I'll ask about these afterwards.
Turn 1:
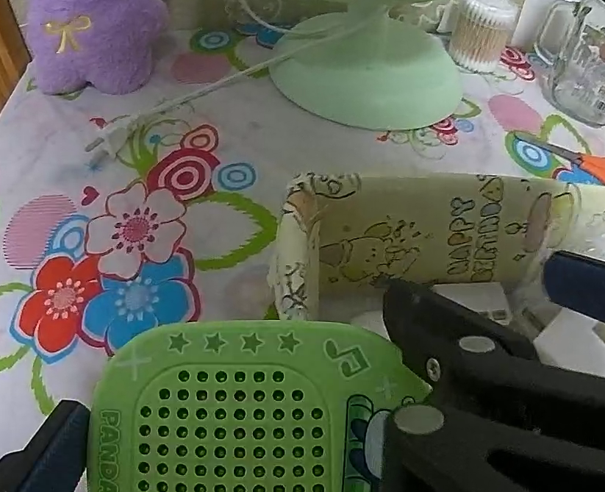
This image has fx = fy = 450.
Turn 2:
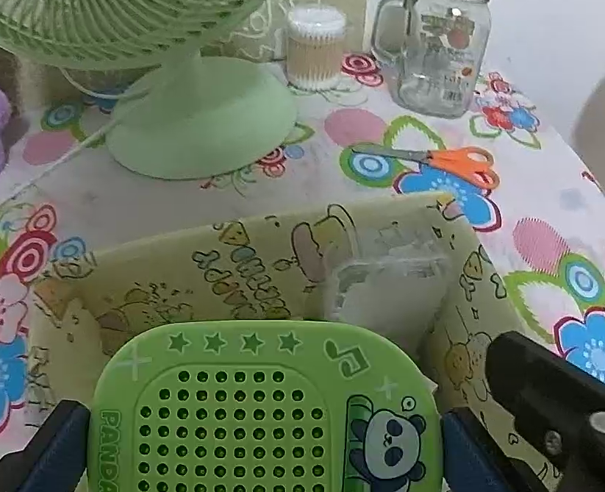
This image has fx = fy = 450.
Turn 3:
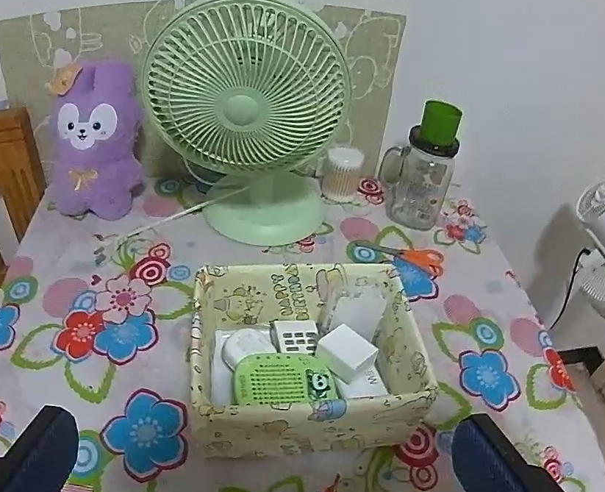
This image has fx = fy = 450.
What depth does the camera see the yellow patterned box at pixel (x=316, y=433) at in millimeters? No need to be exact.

344

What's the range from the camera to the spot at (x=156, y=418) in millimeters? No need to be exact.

393

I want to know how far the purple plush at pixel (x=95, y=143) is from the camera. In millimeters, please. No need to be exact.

551

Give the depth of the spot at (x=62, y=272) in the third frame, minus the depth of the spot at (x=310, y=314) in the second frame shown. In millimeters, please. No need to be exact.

277

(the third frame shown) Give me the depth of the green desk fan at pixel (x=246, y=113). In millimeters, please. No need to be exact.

431

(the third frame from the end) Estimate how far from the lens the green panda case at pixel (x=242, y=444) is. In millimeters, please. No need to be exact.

100

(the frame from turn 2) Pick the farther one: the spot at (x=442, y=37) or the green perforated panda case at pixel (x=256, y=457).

spot at (x=442, y=37)

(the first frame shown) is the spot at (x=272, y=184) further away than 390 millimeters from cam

No.

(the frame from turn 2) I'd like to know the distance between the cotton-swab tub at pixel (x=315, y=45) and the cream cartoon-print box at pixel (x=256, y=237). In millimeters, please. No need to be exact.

273

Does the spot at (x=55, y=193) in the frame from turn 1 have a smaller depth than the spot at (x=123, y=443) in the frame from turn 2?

No.

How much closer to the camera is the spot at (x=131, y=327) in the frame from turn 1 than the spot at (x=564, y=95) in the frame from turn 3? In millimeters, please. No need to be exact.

466

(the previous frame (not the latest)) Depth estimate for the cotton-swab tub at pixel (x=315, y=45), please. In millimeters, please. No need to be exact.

395

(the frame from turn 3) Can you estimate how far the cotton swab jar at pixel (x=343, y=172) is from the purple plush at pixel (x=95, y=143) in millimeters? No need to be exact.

355

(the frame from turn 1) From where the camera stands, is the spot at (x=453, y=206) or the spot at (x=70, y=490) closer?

spot at (x=70, y=490)

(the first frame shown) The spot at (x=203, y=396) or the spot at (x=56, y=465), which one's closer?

spot at (x=56, y=465)

